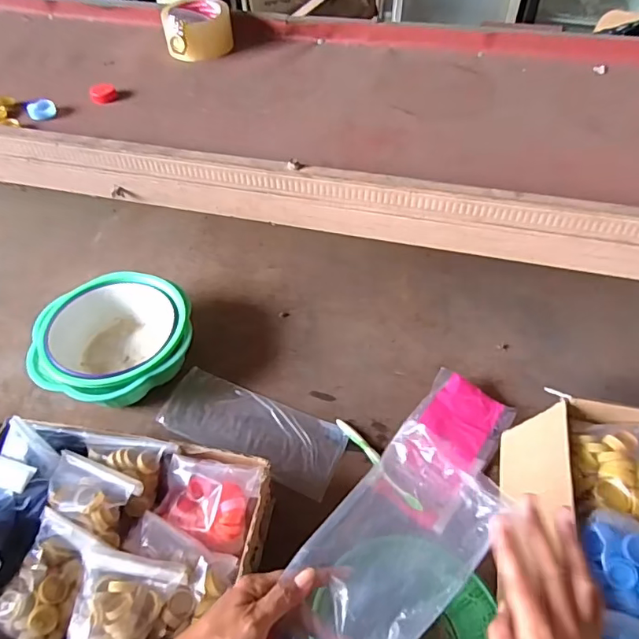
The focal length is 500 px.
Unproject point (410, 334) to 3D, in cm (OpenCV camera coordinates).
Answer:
(16.1, 2.8, 89.9)

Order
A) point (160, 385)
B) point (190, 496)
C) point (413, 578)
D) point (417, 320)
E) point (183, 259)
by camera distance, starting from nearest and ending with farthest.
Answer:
1. point (413, 578)
2. point (190, 496)
3. point (160, 385)
4. point (417, 320)
5. point (183, 259)

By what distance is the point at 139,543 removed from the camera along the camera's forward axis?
1.887ft

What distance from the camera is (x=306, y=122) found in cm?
60.8

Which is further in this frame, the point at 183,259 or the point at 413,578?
the point at 183,259

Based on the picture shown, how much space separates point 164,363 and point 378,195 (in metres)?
0.46

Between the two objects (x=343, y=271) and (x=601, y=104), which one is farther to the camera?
(x=343, y=271)

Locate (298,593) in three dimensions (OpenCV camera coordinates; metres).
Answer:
(-0.017, 0.218, 0.398)

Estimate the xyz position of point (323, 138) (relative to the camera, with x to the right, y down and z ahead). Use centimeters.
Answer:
(0.4, -21.0, 58.7)

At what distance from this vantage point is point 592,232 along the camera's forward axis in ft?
1.55

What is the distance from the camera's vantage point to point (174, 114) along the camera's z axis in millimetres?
652

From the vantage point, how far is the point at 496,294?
978mm

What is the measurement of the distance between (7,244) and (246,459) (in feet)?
2.75

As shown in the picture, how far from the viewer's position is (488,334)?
901 mm

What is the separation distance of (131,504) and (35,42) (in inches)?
27.87

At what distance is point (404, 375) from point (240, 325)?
0.31m

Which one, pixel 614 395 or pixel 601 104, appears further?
pixel 614 395

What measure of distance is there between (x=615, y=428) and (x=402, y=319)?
14.74 inches

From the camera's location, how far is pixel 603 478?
0.62 m

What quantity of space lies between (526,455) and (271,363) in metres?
0.42

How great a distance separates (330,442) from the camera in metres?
0.78

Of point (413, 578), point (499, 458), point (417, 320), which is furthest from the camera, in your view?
point (417, 320)

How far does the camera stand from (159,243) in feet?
3.57
